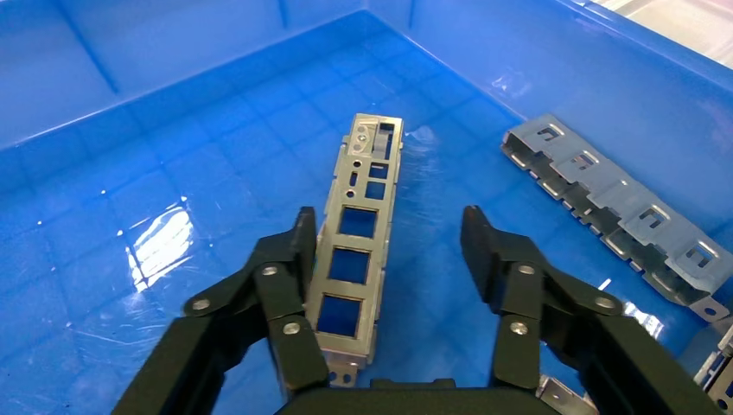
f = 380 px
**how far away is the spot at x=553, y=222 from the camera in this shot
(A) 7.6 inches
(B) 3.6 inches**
A

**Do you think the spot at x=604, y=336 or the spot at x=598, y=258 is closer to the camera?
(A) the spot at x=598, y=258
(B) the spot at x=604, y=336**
B

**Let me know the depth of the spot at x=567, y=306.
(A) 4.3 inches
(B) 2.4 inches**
A

